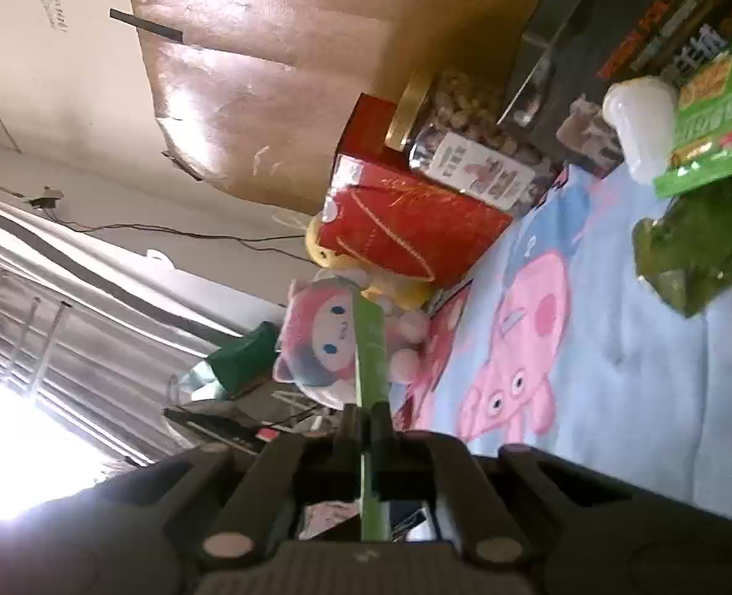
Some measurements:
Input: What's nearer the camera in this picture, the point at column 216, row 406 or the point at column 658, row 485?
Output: The point at column 658, row 485
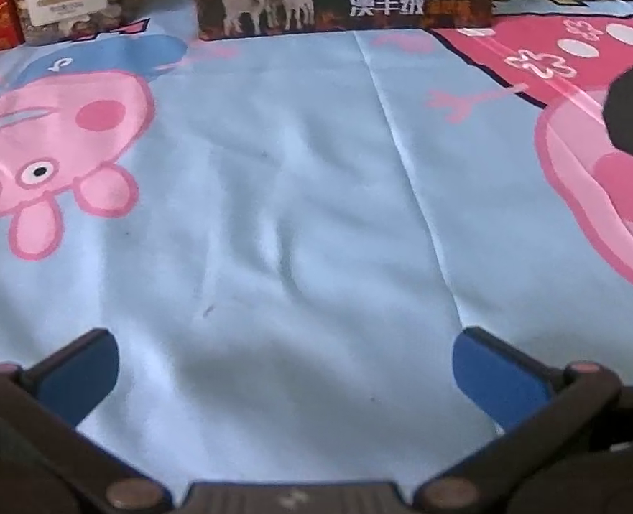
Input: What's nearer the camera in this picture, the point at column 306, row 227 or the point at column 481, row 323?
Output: The point at column 481, row 323
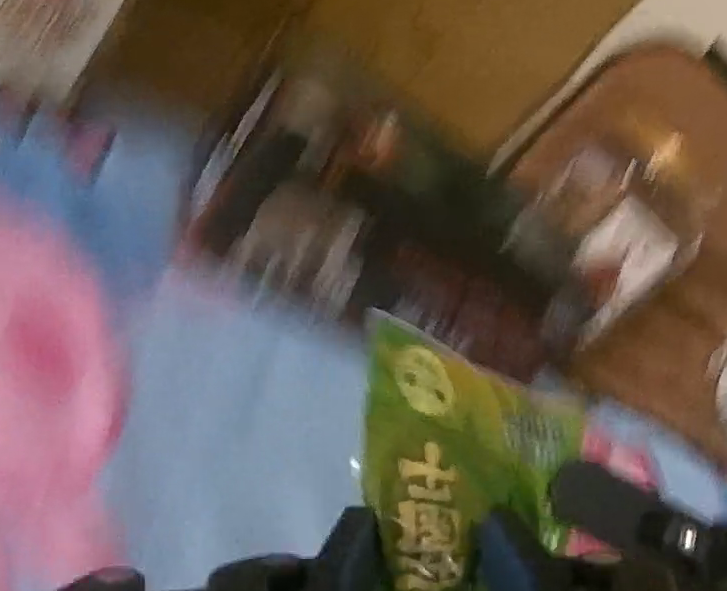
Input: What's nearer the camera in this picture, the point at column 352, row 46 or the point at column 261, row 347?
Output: The point at column 261, row 347
